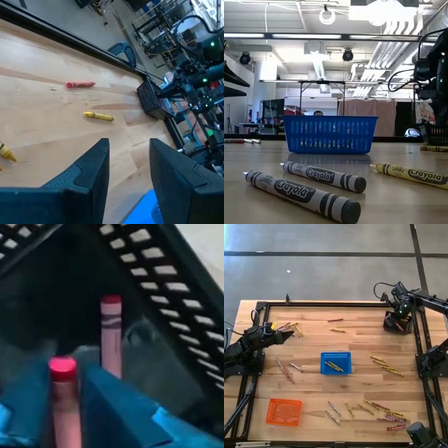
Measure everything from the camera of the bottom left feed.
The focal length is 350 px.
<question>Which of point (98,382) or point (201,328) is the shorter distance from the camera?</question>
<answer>point (98,382)</answer>
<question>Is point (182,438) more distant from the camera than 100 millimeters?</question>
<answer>No.</answer>
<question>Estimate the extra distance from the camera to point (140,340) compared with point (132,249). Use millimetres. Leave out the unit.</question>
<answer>36</answer>
